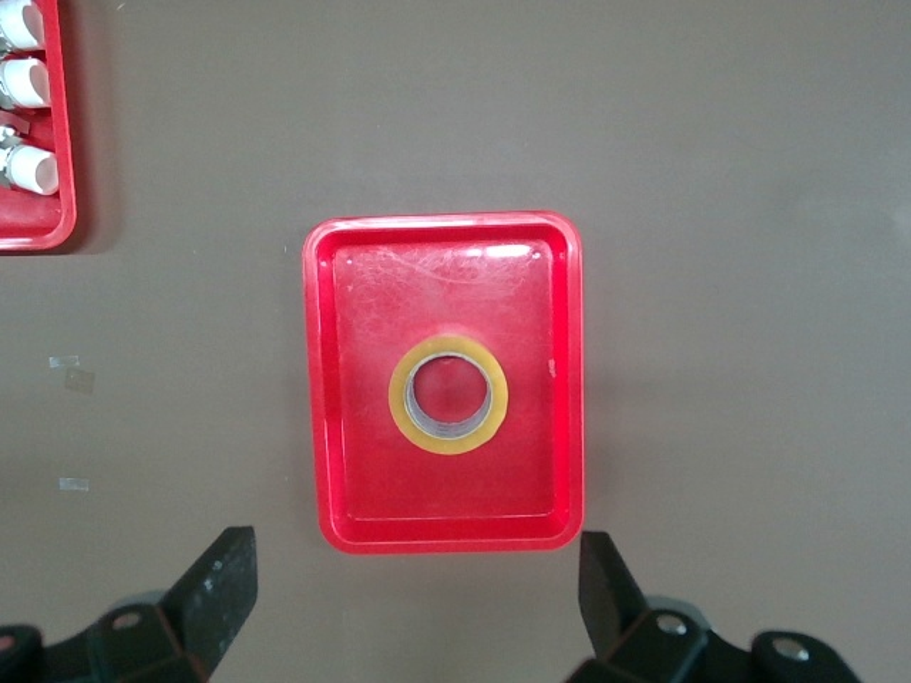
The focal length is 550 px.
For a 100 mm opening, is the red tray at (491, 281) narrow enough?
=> No
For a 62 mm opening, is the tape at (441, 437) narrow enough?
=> No
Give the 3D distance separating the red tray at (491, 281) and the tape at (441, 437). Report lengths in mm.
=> 162 mm
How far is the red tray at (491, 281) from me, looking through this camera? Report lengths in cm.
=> 55.3 cm
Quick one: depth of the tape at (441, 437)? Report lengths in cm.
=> 52.3 cm
